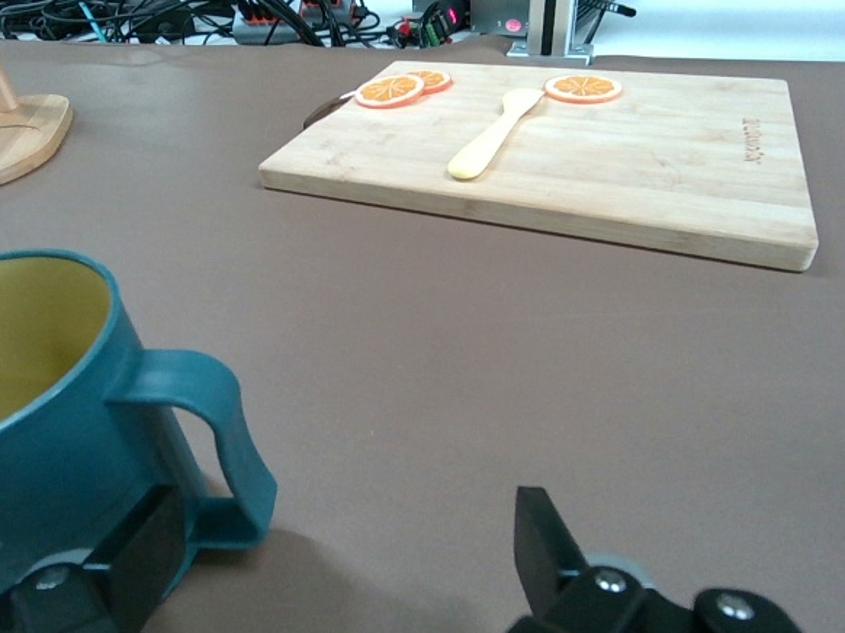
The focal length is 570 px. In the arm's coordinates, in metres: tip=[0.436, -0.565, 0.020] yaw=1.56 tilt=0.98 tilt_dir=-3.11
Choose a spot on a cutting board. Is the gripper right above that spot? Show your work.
Cutting board: at (686, 166)
Where the gripper would land: (362, 570)
Offset right in the picture ≈ 0.196 m
Offset up in the picture ≈ 0.225 m
Picture right, in the arm's axes = (cos(yaw), sin(yaw)) = (cos(1.56), sin(1.56)) = (0.011, 1.000)
Picture up, in the arm's axes = (-sin(yaw), cos(yaw)) = (-1.000, 0.011)
Move = offset right * picture right + offset up * picture up = 0.196 * (0.011, 1.000) + 0.225 * (-1.000, 0.011) = (-0.223, 0.198) m
Goal = tip + move = (0.436, -0.565) + (-0.223, 0.198) = (0.213, -0.367) m
Distance to move = sqrt((-0.223)^2 + 0.198^2) = 0.298 m
Lined up (within 0.02 m)? 0.298 >= 0.02, so no
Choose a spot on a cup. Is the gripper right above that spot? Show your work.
Cup: at (50, 430)
Where the gripper would land: (362, 570)
Offset right in the picture ≈ -0.059 m
Offset up in the picture ≈ -0.010 m, ignoring height (the point only appears above the landing spot because of the viewpoint)
Picture right, in the arm's axes = (cos(yaw), sin(yaw)) = (cos(1.56), sin(1.56)) = (0.011, 1.000)
Picture up, in the arm's axes = (-sin(yaw), cos(yaw)) = (-1.000, 0.011)
Move = offset right * picture right + offset up * picture up = -0.059 * (0.011, 1.000) + (-0.010) * (-1.000, 0.011) = (0.009, -0.059) m
Goal = tip + move = (0.436, -0.565) + (0.009, -0.059) = (0.445, -0.624) m
Distance to move = sqrt(0.009^2 + (-0.059)^2) = 0.060 m
Lined up (within 0.02 m)? 0.060 >= 0.02, so no
